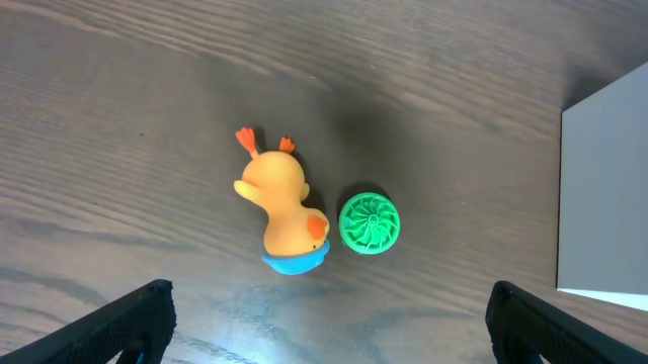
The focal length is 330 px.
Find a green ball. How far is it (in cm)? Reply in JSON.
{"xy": [369, 223], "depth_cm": 27.1}
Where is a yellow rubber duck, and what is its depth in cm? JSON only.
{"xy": [284, 214], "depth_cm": 25.1}
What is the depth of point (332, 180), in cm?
30.8
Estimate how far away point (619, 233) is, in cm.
24.9
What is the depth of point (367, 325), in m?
0.278
